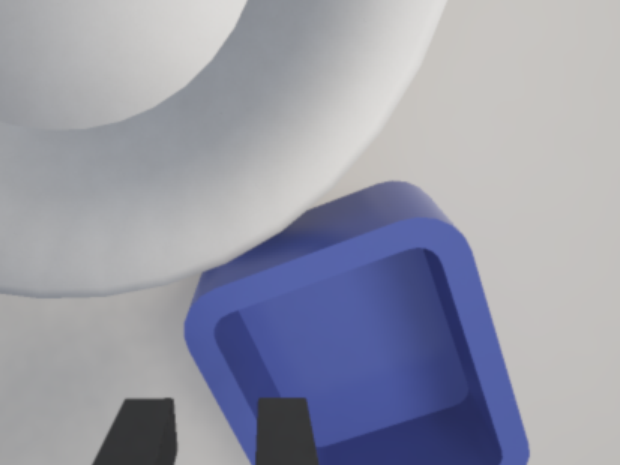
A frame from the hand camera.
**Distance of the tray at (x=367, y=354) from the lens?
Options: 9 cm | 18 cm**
18 cm

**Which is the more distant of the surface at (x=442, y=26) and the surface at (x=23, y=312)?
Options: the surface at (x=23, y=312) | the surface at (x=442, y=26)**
the surface at (x=23, y=312)

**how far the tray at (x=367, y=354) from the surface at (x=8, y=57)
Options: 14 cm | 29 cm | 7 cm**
14 cm

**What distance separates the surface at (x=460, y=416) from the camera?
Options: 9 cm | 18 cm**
18 cm

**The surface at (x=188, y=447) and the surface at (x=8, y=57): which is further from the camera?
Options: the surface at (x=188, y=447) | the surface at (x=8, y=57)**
the surface at (x=188, y=447)

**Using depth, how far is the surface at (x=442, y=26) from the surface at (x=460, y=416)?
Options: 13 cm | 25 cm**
13 cm

